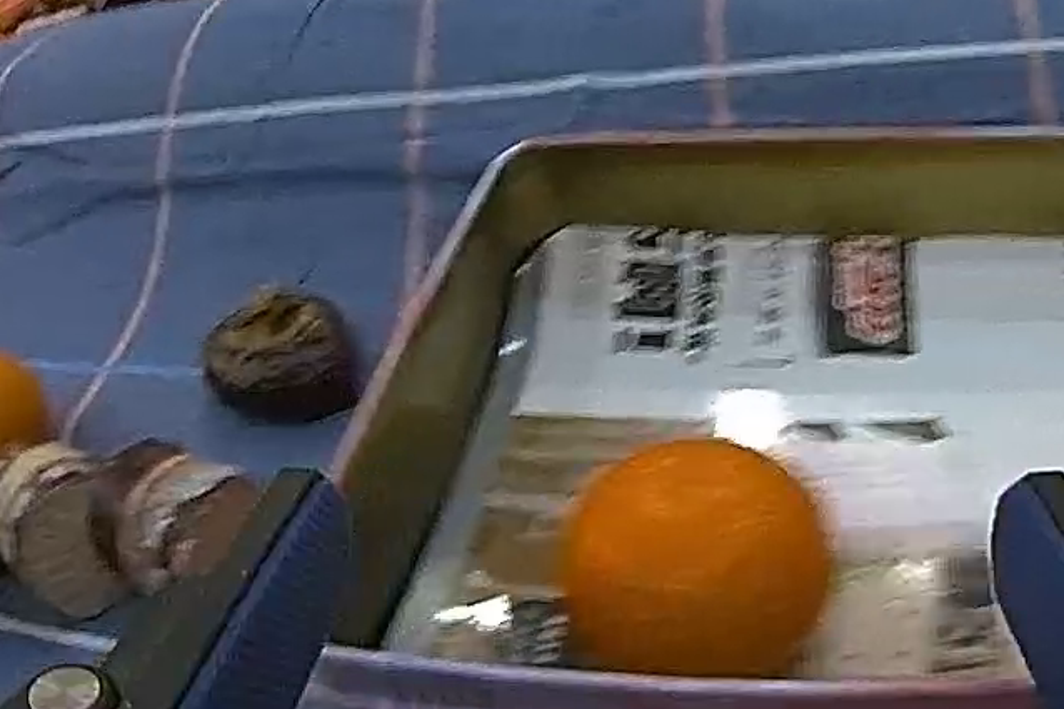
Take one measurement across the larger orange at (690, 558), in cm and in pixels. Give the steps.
True span ≈ 4.7 cm
Edge pixels: (557, 558), (834, 558)
Span in pixels = 834 - 557 = 277 px
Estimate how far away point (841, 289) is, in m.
0.259
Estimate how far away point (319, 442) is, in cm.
23.8
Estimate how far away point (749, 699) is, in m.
0.122
